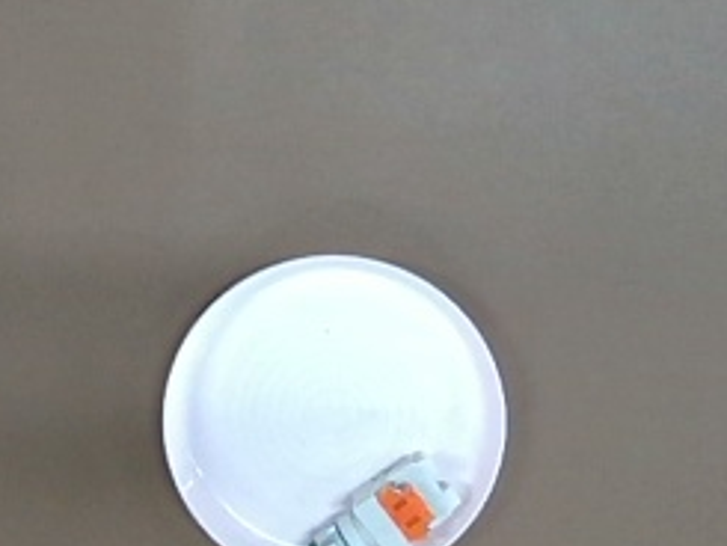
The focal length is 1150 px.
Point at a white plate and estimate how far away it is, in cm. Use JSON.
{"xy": [333, 366], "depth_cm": 62.5}
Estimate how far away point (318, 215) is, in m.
0.622
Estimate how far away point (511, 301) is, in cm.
62.3
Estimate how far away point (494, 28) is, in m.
0.604
